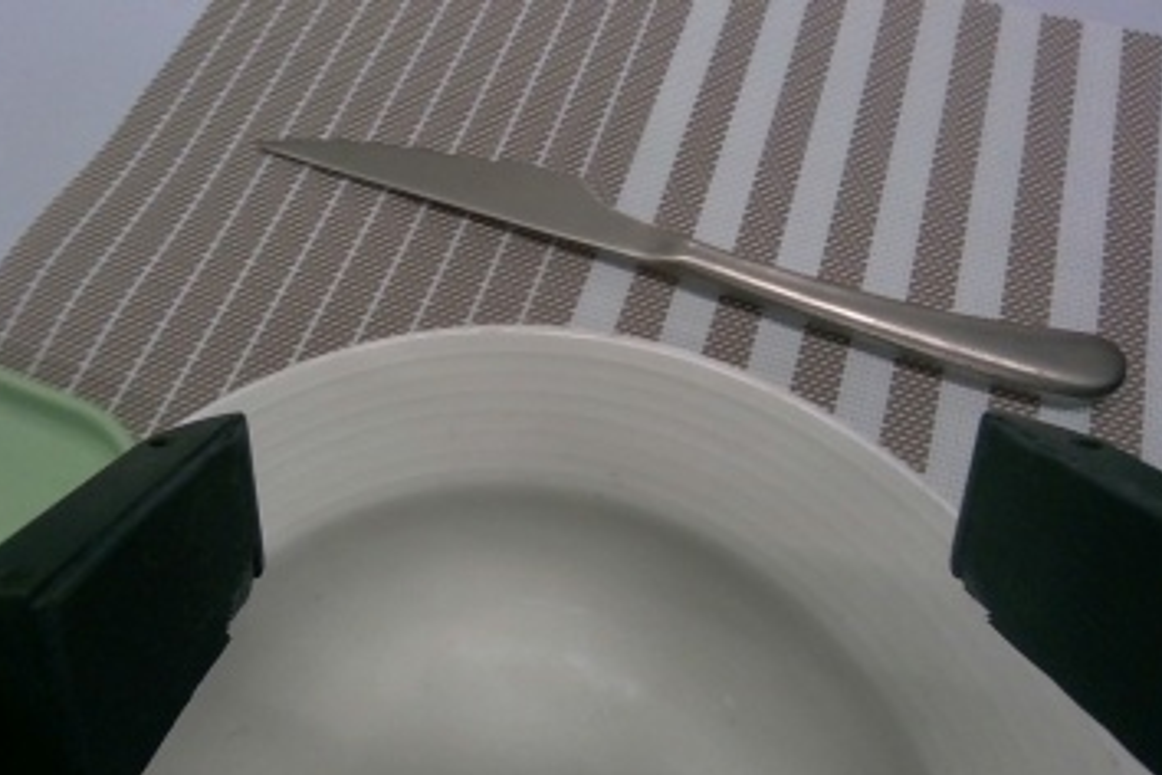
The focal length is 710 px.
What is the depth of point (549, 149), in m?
0.204
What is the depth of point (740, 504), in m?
0.133
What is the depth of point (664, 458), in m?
0.137
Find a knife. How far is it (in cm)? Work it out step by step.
Position in the image: (697, 261)
Edge pixels: (310, 138), (1117, 382)
Size in pixels = √((1117 - 310)² + (382 - 138)²) = 843 px
Actual size ≈ 21.9 cm
Depth = focal length · actual size / size in pixels = 710 · 21.9 / 843 = 18.4 cm
